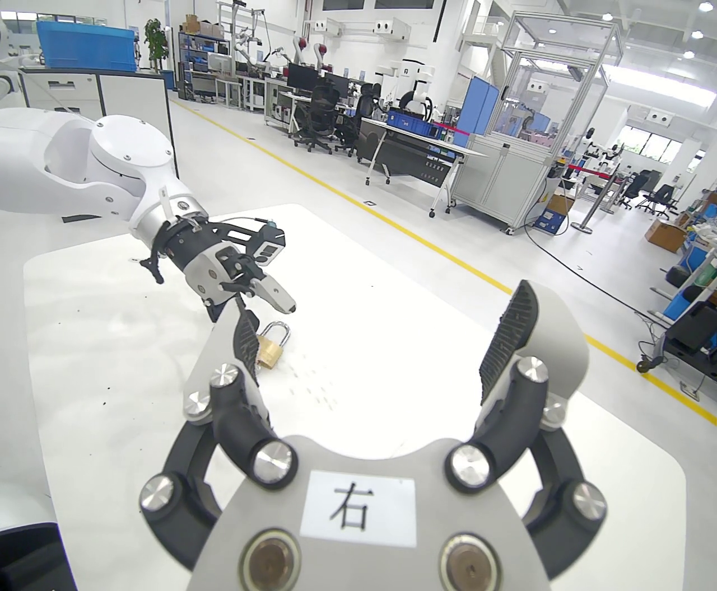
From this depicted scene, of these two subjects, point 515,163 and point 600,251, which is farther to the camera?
point 600,251

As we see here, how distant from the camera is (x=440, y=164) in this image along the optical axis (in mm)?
3047

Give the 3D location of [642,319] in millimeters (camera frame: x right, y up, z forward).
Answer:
(2293, -314, 2097)

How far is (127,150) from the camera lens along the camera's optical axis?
0.252 metres

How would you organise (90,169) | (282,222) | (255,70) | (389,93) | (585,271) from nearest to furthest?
(90,169)
(282,222)
(585,271)
(389,93)
(255,70)

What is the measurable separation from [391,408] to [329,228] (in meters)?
0.502

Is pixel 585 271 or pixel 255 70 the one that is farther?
pixel 255 70

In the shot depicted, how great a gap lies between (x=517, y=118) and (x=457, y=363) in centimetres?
340.9

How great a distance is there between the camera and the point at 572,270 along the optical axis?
2.606 m

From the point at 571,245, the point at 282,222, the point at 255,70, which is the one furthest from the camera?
the point at 255,70

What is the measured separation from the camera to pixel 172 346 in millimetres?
365

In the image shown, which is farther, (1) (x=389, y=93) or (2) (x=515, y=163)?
(1) (x=389, y=93)

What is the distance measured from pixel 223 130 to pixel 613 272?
6.205 meters

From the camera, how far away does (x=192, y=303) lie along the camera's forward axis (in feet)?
1.422

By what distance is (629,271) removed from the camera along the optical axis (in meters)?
2.845

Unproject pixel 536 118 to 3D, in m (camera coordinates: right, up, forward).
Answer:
(1.810, 1.741, 2.749)

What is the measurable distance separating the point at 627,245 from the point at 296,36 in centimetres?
781.5

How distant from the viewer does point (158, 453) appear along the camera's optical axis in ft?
0.867

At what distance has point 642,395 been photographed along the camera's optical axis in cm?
143.0

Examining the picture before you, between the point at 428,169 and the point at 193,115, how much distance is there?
5.019 m

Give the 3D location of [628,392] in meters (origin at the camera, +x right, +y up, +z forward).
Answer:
(1.508, -0.637, 1.440)

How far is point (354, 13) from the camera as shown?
5.909 meters

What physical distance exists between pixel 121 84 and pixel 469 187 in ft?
10.985
